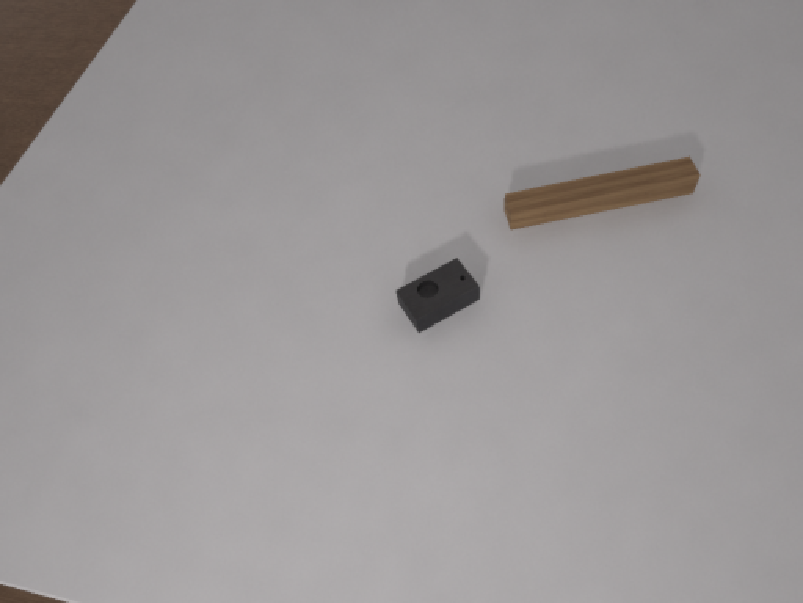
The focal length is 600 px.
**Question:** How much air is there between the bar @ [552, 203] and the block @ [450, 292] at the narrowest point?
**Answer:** 67 millimeters.

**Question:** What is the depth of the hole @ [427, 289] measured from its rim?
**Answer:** 7 millimeters.

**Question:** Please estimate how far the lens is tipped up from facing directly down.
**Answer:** 33 deg.

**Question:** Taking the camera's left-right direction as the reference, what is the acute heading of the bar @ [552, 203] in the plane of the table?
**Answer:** 9 deg.

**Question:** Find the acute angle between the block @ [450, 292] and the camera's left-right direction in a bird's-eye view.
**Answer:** 29 deg.

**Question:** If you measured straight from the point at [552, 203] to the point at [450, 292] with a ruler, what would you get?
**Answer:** 130 millimeters.

